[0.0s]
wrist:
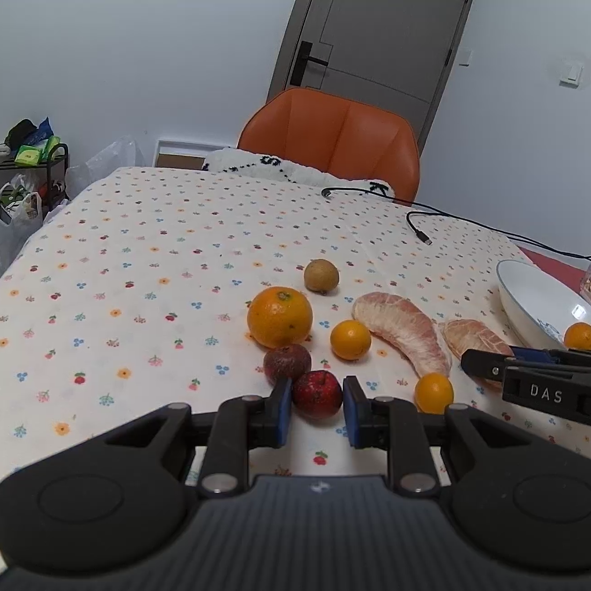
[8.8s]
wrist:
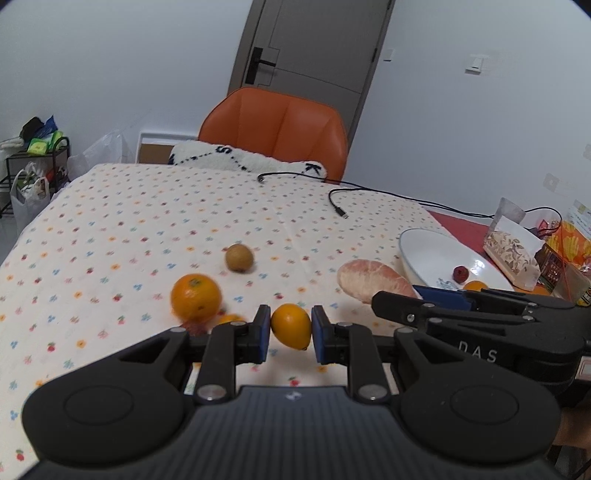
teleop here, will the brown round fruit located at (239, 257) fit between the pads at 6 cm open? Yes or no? yes
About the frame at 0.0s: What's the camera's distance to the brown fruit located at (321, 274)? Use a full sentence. Relative to the camera, the brown fruit located at (321, 274) sits at a depth of 25.9 cm.
